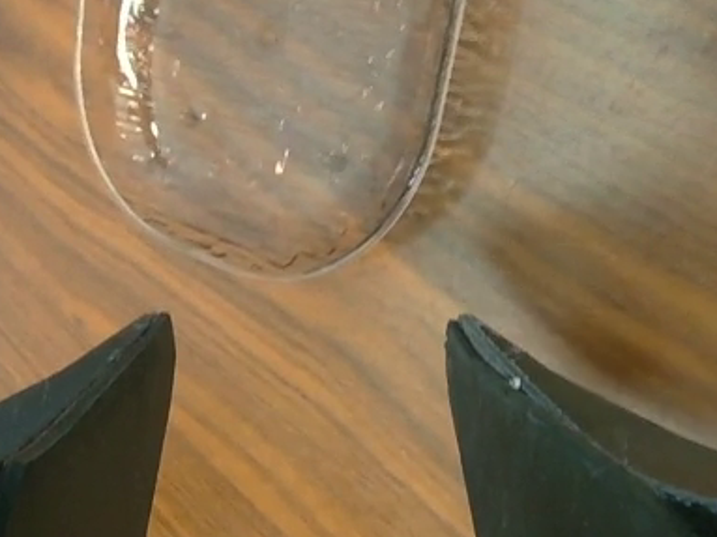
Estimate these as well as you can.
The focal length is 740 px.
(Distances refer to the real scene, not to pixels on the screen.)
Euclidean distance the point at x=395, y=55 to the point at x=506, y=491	138 mm
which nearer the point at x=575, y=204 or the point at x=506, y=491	The point at x=506, y=491
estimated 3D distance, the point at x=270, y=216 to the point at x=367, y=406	69 mm
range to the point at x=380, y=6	208 mm
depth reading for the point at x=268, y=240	244 mm
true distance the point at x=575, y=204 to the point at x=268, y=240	101 mm
